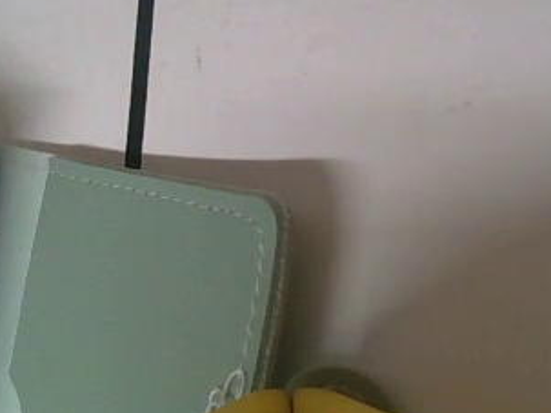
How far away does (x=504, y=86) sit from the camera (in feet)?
0.301

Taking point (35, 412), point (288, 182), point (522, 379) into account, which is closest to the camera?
point (522, 379)

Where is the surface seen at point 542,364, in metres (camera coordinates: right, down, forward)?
(0.032, 0.019, 0.087)

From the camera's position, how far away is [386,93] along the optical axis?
101mm

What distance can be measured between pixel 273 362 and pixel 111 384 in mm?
31

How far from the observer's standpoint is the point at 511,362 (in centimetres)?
8.9

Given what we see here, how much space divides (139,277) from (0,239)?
0.120 feet

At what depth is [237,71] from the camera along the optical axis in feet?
0.378

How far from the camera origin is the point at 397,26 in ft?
0.329

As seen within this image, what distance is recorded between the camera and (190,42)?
12.1cm

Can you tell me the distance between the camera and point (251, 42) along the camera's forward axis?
114 millimetres

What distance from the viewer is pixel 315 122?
0.350 ft

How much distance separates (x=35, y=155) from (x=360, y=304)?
69 millimetres

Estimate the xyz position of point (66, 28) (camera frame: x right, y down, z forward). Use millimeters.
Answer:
(-41, -35, 139)

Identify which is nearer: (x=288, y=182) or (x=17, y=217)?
(x=288, y=182)

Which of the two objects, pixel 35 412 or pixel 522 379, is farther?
pixel 35 412

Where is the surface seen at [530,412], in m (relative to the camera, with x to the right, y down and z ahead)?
(0.031, 0.025, 0.088)

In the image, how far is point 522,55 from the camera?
0.297ft

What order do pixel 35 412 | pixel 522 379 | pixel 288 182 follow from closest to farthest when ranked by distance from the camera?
pixel 522 379
pixel 288 182
pixel 35 412

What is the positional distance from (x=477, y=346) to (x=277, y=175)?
3.8cm

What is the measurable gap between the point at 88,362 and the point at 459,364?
6.3 centimetres

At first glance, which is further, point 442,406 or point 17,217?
point 17,217
